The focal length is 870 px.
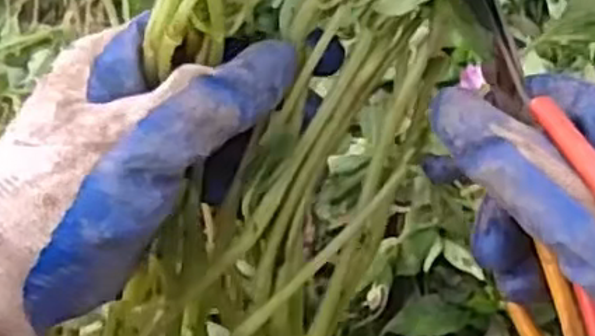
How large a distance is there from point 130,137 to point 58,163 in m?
0.022

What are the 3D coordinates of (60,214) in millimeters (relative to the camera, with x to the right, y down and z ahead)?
(-68, 13, 274)

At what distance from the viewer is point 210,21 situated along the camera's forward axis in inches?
11.70

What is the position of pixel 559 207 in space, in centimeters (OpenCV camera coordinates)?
(7.8, 1.2, 25.2)

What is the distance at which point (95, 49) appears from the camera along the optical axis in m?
0.300

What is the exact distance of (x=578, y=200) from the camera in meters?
0.250

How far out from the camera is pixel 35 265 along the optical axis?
0.915 feet

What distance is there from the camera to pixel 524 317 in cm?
32.7

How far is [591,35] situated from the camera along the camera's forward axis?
0.369 meters

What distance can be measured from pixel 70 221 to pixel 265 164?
0.068m

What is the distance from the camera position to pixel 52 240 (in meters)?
0.275

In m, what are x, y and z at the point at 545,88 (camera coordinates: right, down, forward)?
(0.084, -0.027, 0.288)

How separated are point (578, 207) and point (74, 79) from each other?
6.46 inches

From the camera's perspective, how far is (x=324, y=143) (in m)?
0.318

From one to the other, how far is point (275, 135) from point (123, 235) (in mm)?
60

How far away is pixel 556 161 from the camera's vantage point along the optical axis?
0.255m
